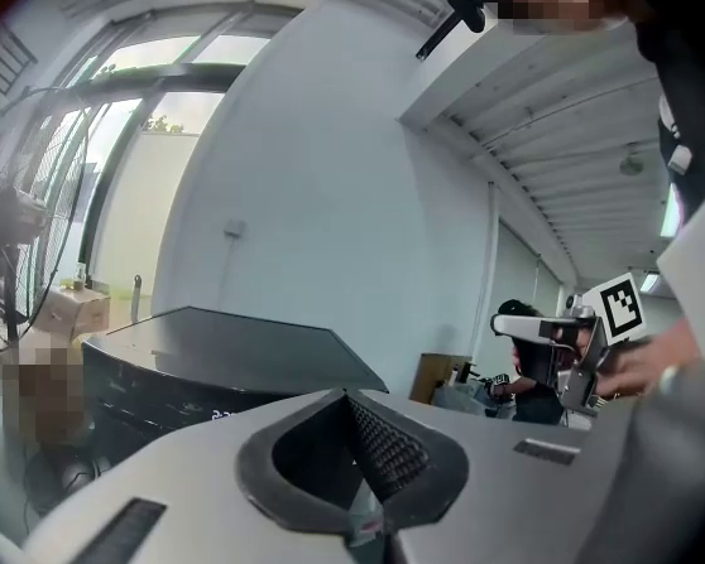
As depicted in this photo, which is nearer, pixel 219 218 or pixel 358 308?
pixel 219 218

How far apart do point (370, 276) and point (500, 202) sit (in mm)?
1900

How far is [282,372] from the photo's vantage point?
34.9 cm

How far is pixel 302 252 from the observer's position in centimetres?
99.1

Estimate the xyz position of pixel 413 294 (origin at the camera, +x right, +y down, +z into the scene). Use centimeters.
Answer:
(41.5, 8.3, 126.4)

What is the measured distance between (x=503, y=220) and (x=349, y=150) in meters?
2.055

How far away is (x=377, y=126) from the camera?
3.732 feet

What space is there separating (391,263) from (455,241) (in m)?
0.646

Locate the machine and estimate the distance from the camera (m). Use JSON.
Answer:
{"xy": [215, 348], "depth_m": 0.362}

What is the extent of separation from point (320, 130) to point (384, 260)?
906 millimetres

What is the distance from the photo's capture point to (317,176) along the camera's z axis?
100.6cm

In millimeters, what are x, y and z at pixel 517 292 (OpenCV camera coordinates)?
(2289, 108, 2205)

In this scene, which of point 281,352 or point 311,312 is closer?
point 281,352

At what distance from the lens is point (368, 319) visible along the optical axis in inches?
44.95

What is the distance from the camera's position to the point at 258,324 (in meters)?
0.629

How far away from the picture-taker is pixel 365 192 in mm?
1115

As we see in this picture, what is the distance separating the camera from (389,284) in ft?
3.902

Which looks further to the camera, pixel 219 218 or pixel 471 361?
pixel 471 361
